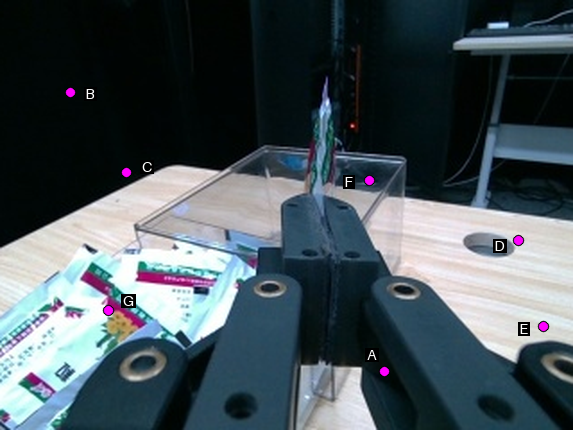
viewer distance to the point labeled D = 42 centimetres
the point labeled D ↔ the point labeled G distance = 41 centimetres
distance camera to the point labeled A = 7 centimetres
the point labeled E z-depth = 31 centimetres
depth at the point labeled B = 99 centimetres
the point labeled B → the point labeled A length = 113 centimetres
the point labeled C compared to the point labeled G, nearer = The point labeled G
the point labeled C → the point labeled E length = 114 centimetres
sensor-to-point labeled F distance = 37 centimetres
